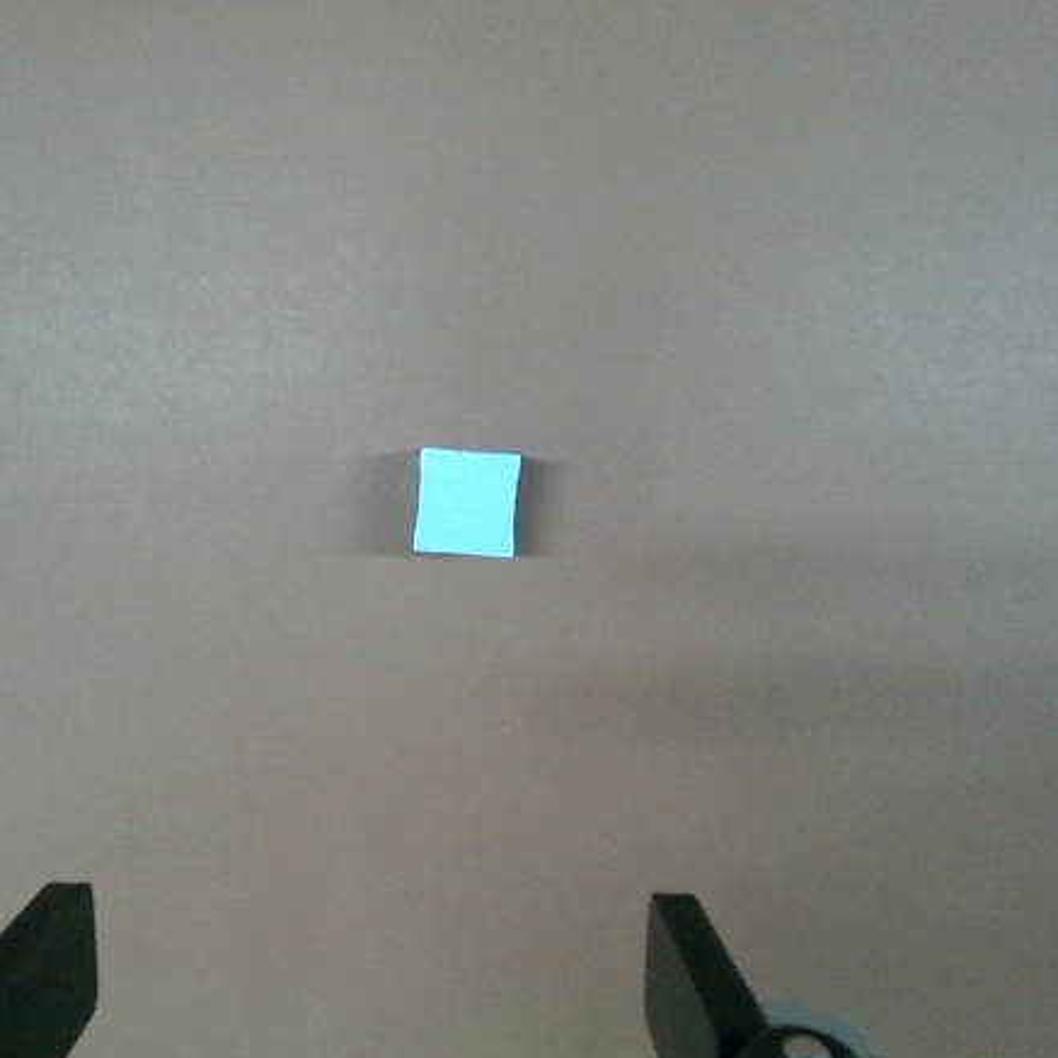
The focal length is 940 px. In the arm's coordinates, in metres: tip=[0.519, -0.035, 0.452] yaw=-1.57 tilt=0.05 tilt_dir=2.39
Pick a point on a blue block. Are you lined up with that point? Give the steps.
Blue block: pixel (470, 504)
Spot straight below the gripper: (439, 600)
Offset right in the picture ≈ 0.022 m
Offset up in the picture ≈ 0.064 m
Picture right, in the arm's axes = (cos(yaw), sin(yaw)) = (cos(-1.57), sin(-1.57)) = (0.001, -1.000)
Picture up, in the arm's axes = (-sin(yaw), cos(yaw)) = (1.000, 0.001)
Move = offset right * picture right + offset up * picture up = 0.022 * (0.001, -1.000) + 0.064 * (1.000, 0.001) = (0.064, -0.022) m
Target = tip + move = (0.519, -0.035) + (0.064, -0.022) = (0.583, -0.057) m
Distance to move = sqrt(0.064^2 + (-0.022)^2) = 0.068 m
Lined up (within 0.02 m)? 0.068 >= 0.02, so no
